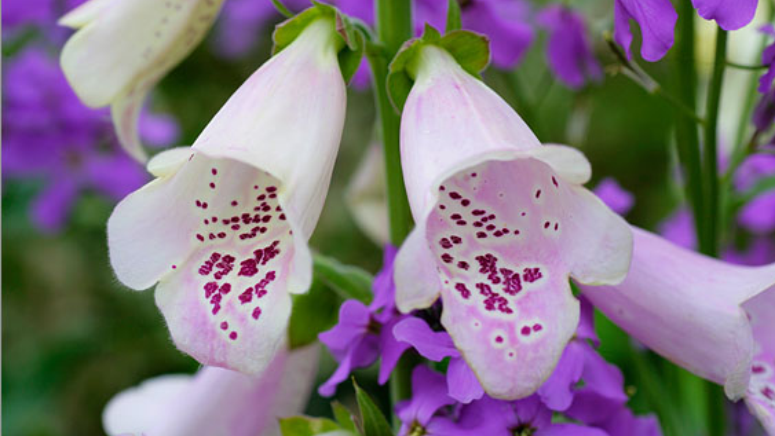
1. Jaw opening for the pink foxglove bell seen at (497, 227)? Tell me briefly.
0.028 metres, roughly.
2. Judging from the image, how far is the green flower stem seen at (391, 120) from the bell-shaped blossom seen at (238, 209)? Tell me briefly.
That's roughly 0.036 metres.
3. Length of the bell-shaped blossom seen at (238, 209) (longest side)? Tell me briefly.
I'd put the bell-shaped blossom seen at (238, 209) at 0.049 metres.
